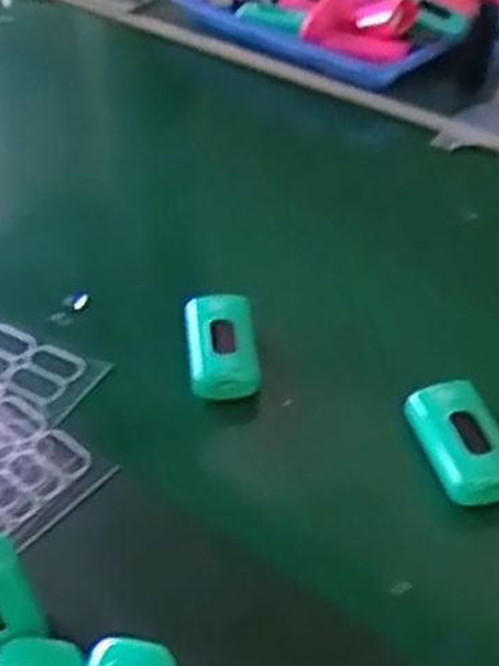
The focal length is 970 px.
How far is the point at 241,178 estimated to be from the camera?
890mm

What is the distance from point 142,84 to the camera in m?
0.93

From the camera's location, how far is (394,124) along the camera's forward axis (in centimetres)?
75.2

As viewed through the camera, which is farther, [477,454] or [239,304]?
[239,304]

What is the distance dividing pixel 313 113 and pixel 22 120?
292 millimetres

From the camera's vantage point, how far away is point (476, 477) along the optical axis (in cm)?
46.3

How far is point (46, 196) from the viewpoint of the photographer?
37.05 inches

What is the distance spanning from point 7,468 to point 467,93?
1.532 feet

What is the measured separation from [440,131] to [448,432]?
307mm

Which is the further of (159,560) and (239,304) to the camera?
(239,304)

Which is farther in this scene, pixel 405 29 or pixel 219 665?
pixel 405 29

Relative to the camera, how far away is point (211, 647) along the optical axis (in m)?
0.40

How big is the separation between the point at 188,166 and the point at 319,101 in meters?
0.19

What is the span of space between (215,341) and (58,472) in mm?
112

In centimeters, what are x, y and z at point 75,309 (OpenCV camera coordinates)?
(-10.6, -1.4, 58.4)

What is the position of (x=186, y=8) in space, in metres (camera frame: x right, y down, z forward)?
(-0.053, -0.274, 0.822)

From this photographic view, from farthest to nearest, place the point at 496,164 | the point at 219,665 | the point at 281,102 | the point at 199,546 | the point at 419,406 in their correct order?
the point at 281,102 → the point at 496,164 → the point at 419,406 → the point at 199,546 → the point at 219,665

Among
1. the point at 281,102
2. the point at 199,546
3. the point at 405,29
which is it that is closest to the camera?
the point at 199,546

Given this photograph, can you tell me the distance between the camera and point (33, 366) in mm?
523

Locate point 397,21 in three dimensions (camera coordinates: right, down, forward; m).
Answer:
(0.115, -0.242, 0.758)

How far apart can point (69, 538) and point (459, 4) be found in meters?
0.59

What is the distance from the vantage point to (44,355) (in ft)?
1.74

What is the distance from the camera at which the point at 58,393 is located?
50.5cm
